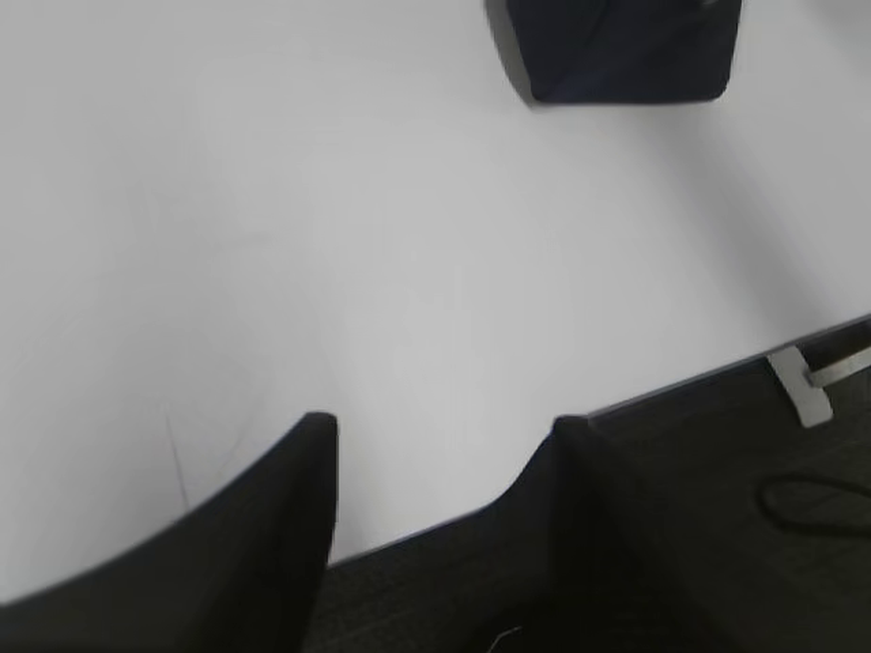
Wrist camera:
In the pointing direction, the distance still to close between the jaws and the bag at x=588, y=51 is 35.2 centimetres.
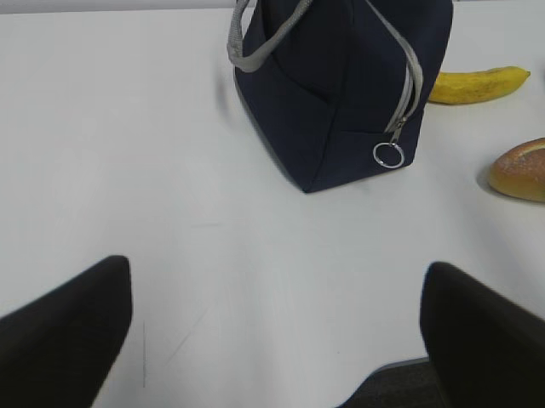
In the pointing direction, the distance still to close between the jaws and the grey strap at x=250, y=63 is 32.7 centimetres.
